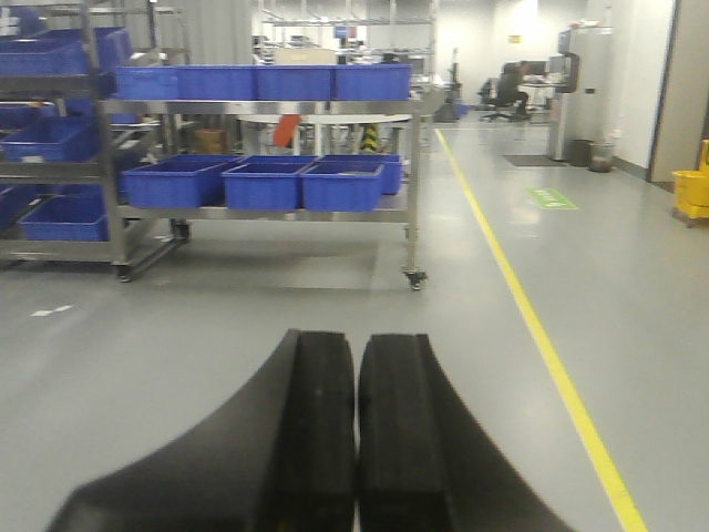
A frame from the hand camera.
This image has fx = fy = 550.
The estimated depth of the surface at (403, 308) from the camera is 7.8 ft.
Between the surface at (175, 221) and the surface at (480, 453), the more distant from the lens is the surface at (175, 221).
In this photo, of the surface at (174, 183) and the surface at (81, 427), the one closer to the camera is the surface at (81, 427).
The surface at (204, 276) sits 9.2 ft from the camera.
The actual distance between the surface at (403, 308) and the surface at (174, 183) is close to 3.9 ft.
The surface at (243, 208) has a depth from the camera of 8.1 ft.
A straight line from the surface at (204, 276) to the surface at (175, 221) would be 2.1 ft long.
